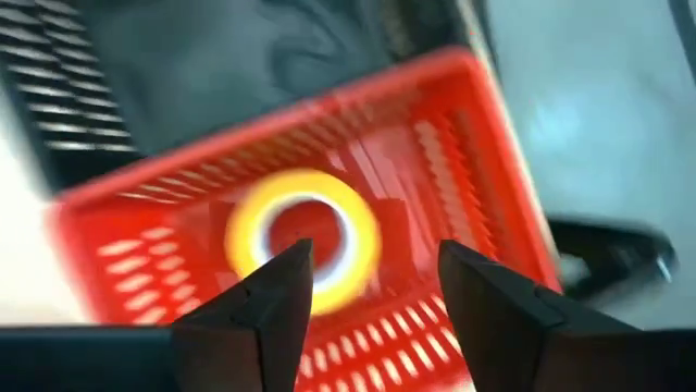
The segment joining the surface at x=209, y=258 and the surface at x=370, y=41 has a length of 13 centimeters.
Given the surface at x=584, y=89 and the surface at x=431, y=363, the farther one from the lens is the surface at x=584, y=89.
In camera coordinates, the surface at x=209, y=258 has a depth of 15 centimeters.
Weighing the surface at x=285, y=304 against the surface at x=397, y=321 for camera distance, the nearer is the surface at x=285, y=304.
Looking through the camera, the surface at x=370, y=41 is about 18 centimeters away.
